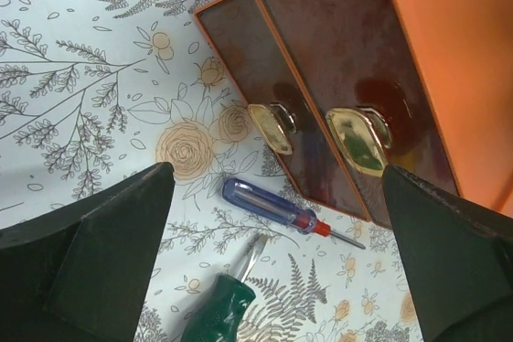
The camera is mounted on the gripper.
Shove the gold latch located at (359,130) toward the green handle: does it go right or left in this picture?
Left
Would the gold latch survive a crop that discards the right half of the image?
No
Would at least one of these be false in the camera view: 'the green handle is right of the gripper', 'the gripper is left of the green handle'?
Yes
